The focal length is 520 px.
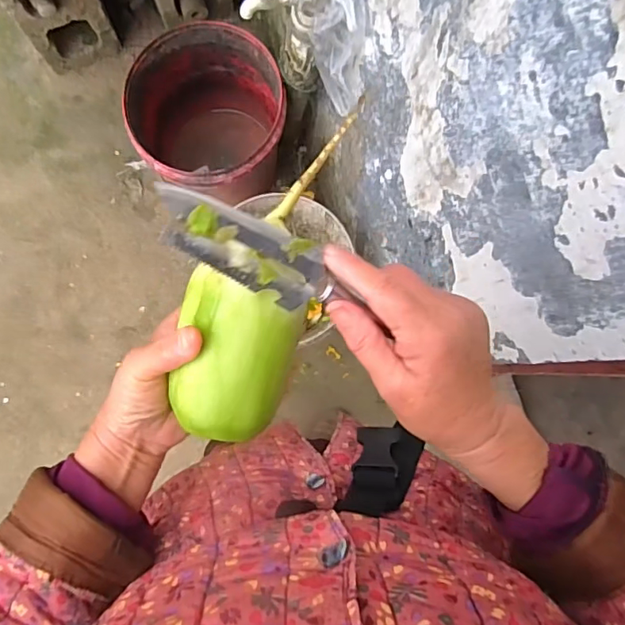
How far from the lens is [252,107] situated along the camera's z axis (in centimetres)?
128.8

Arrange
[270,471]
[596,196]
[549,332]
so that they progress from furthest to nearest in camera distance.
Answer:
[549,332] → [596,196] → [270,471]

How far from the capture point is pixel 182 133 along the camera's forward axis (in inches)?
48.38

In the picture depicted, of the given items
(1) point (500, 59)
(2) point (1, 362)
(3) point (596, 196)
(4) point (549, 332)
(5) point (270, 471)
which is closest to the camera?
(5) point (270, 471)

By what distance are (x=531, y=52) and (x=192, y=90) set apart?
2.942ft

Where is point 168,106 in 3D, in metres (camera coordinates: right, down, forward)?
(-0.334, -0.475, 1.171)

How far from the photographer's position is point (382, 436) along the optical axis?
42.4cm

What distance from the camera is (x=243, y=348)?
0.318 m

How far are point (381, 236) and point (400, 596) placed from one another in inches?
33.32

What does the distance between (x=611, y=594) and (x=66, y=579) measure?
32.8cm

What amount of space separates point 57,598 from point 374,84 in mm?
790

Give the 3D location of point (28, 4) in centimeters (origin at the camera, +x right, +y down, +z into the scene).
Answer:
(-59.9, -65.0, 105.1)

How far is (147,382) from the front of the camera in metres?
0.333

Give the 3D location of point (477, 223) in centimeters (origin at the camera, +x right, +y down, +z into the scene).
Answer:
(20.5, -11.2, 66.2)

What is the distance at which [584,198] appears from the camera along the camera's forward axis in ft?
1.561

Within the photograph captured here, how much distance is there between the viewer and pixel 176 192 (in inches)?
11.00

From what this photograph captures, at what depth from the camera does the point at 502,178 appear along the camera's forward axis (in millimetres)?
583

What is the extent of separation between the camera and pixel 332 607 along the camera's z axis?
21.6cm

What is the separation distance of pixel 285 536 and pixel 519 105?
45.9 cm

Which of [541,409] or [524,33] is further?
[541,409]

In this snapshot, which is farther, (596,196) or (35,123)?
(35,123)

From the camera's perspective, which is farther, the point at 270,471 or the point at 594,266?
the point at 594,266

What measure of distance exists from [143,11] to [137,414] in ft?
4.340
